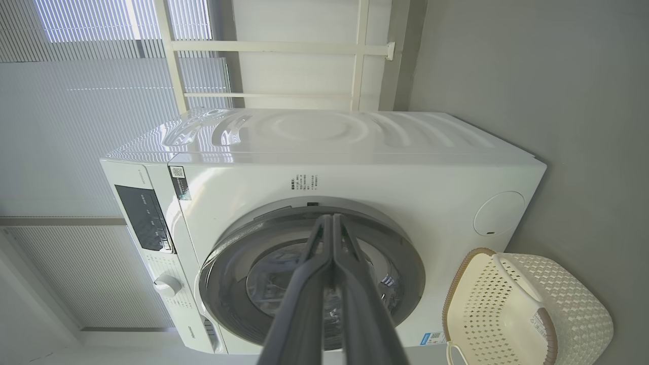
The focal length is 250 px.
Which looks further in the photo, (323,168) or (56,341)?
(56,341)

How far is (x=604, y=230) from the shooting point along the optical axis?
0.357 m

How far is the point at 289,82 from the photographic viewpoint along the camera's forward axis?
1071 mm

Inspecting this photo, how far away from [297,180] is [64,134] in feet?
4.523

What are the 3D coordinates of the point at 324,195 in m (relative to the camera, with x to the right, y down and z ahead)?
(0.001, 0.026, 0.418)

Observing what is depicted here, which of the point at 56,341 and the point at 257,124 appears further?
the point at 56,341

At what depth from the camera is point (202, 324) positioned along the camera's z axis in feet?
1.889

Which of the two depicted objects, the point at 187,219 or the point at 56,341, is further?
the point at 56,341

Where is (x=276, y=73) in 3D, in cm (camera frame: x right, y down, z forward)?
(-19.8, -45.0, 105.1)

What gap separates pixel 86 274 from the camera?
1492 mm

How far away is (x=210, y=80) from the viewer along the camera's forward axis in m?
1.044

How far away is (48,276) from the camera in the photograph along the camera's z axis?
148.0cm

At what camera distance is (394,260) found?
1.474ft

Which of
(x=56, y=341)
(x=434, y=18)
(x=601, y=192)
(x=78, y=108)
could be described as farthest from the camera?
(x=56, y=341)

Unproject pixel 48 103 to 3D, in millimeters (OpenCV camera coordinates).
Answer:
(-1224, -342, 1047)

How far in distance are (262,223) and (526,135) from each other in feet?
1.777

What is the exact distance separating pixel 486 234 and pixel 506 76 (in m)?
0.352

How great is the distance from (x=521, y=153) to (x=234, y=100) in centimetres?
102.4

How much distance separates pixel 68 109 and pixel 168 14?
677 millimetres

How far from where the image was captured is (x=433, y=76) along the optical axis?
0.839m

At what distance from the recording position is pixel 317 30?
3.241ft

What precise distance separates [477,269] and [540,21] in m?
0.489

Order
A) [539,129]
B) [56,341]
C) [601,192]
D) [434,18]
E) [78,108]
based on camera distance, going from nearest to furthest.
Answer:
1. [601,192]
2. [539,129]
3. [434,18]
4. [78,108]
5. [56,341]
